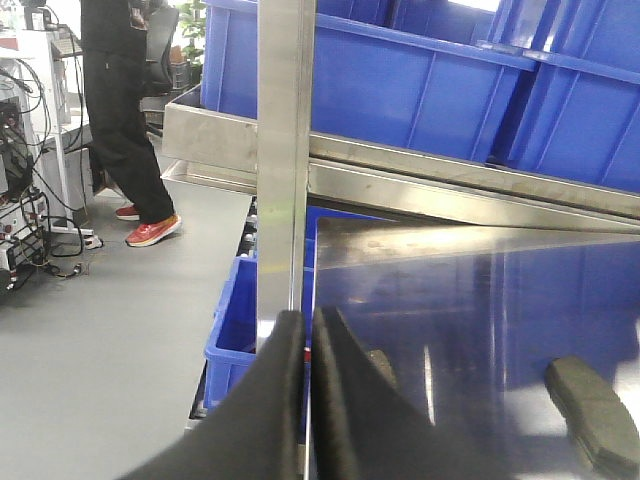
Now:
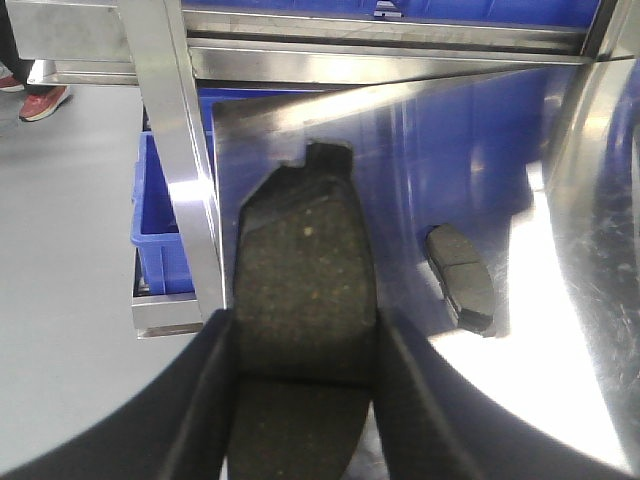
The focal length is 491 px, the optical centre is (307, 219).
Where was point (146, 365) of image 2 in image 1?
out of view
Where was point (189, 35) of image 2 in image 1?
[310, 155]
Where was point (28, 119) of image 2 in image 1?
[132, 244]
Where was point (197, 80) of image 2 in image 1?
[309, 195]
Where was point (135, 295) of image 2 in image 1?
[191, 418]
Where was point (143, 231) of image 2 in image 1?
[218, 345]
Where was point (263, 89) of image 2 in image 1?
[369, 212]
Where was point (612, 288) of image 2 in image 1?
out of view
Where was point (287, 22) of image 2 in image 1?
[400, 157]
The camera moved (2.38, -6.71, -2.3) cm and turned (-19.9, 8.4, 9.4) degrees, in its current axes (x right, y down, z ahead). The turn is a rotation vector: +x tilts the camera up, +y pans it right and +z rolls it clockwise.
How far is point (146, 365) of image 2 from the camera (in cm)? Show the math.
Match in image 1: out of view, so can't triangulate
Depth ≈ 130.3 cm
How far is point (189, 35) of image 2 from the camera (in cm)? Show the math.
Match in image 1: (310, 155)
Lens distortion: small
Corrected for the turn = (310, 155) rotated by (19.9, -8.4, -9.4) degrees = (206, -29)
Shift in y = -29 − 35 = -64 px
Pixels from centre = -29 − 219 = -248 px
Depth = (focal length × move down − pixels from centre × move ahead) / shift = (491 × (-6.71) − (-248) × (-2.3)) / (-64) = (-3294.61 − 570.4) / (-64) = -3865.01 / (-64) = 60.4 cm
